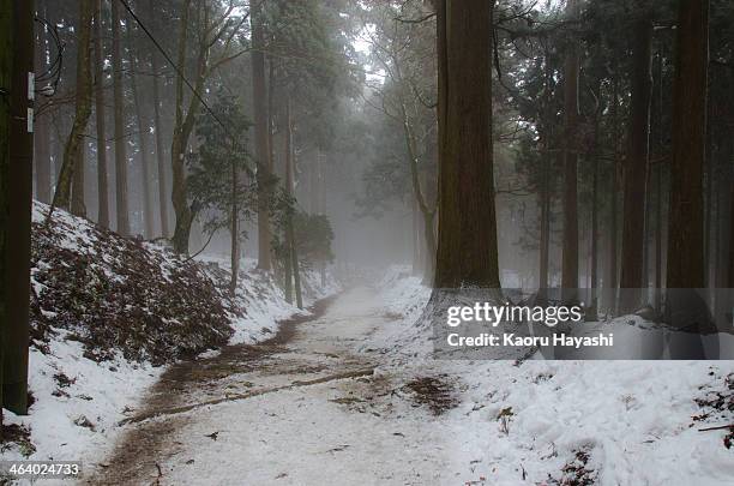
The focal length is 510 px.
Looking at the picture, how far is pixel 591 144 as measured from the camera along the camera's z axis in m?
14.8

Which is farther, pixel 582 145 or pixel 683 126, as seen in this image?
pixel 582 145

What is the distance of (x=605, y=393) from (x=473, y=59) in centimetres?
605

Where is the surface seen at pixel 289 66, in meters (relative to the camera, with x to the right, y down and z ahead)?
(-3.46, -7.88, 22.80)

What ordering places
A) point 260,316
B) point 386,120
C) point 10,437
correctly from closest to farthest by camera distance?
point 10,437 < point 260,316 < point 386,120

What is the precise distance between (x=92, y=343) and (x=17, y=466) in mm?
3382

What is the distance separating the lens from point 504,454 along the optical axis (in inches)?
171

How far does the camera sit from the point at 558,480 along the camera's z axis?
12.2ft

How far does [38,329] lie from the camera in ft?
21.8

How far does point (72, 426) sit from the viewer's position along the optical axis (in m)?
5.12

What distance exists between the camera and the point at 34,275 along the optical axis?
7758 mm

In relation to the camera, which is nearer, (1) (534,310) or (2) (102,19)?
(1) (534,310)

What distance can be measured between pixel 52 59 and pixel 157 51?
459 cm

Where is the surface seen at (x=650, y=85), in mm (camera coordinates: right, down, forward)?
(6959, -3854, 12508)

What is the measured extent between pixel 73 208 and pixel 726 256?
18.9 meters

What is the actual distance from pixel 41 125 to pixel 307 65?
12071 mm

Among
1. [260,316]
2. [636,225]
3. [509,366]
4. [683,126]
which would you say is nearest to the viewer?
[509,366]

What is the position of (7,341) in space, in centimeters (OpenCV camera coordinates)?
(-343, 94, 486)

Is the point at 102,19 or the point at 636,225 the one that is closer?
the point at 636,225

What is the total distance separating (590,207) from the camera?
21984 millimetres

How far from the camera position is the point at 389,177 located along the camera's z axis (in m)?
28.9

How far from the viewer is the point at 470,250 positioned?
8266mm

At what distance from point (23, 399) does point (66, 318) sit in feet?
9.26
